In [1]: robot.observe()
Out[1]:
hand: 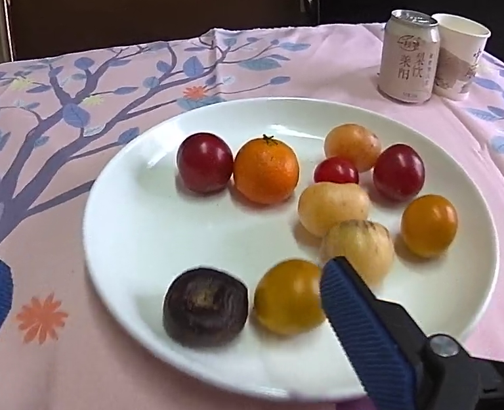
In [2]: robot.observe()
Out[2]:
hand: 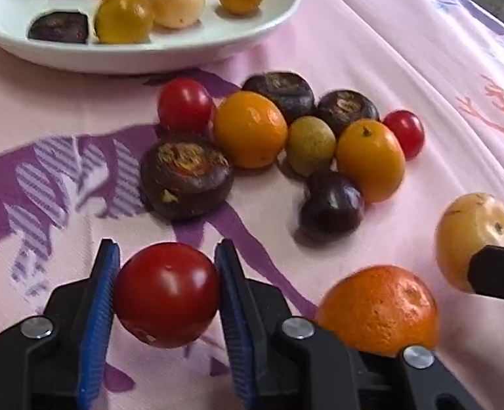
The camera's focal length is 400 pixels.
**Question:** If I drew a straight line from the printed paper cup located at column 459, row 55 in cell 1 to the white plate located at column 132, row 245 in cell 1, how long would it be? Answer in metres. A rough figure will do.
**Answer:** Around 0.38 metres.

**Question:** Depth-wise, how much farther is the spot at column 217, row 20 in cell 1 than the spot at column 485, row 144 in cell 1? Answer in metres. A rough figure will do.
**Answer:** Looks like 0.68 metres.

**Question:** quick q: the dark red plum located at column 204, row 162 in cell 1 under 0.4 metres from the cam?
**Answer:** Yes.

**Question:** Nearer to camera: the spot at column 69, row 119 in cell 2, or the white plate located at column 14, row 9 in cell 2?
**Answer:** the spot at column 69, row 119 in cell 2

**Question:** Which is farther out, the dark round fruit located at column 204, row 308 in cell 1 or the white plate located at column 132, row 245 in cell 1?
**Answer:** The white plate is deeper.

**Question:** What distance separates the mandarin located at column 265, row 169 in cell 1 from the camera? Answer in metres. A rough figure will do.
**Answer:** Roughly 0.26 metres from the viewpoint.

